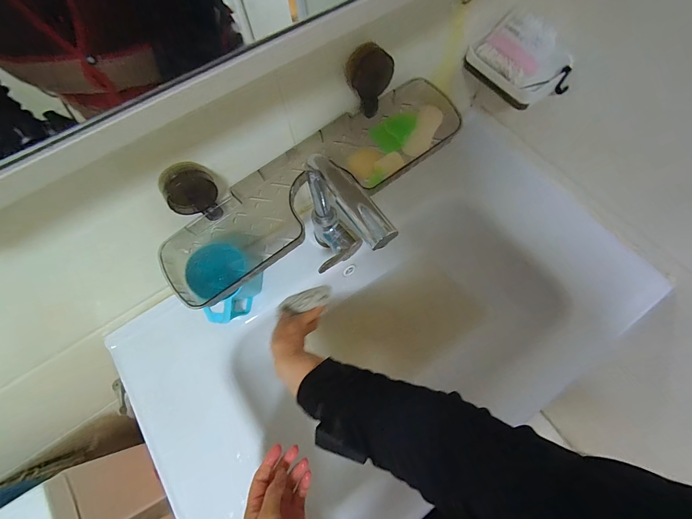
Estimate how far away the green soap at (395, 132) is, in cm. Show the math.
Opposite edges: (375, 145), (417, 116)
True size ≈ 7.2 cm
Size in pixels = sqrt((417 - 375)^2 + (145 - 116)^2) = 51 px
Focal length ≈ 310 px
Distance = focal length * true size / size in pixels = 310 * 7.2 / 51 = 43.8 cm
